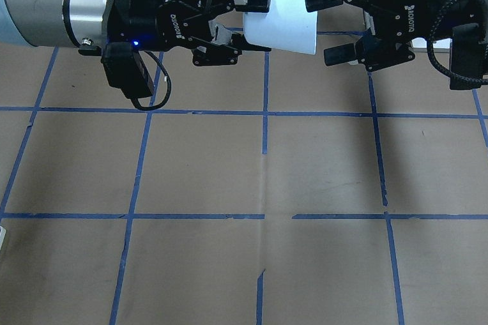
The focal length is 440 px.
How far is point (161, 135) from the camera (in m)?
0.94
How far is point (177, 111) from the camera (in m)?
0.96
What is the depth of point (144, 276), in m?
0.79
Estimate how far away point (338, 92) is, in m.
1.00
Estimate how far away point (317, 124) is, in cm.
95.6
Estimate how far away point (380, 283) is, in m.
0.80
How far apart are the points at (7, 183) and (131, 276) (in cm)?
32.1
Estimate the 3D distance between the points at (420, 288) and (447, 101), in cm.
43.2
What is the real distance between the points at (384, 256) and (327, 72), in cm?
44.1
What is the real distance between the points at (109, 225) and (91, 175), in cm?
11.3
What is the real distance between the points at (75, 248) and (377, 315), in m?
0.55
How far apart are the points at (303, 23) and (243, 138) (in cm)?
47.2
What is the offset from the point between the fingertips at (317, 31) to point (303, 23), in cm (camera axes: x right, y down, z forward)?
-1.6, -1.0, 0.4
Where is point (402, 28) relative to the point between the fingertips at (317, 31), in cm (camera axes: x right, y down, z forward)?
9.1, 0.1, -1.7
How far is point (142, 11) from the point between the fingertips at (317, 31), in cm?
19.6
